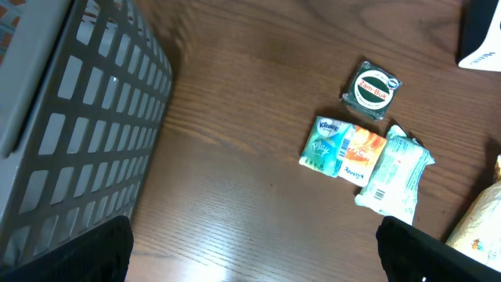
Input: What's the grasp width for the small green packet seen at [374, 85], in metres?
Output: 0.063 m
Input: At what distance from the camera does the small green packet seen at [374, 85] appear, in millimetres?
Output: 358 mm
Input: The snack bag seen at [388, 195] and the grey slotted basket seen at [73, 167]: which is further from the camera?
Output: the snack bag
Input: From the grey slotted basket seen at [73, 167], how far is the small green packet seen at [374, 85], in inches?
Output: 14.3 in
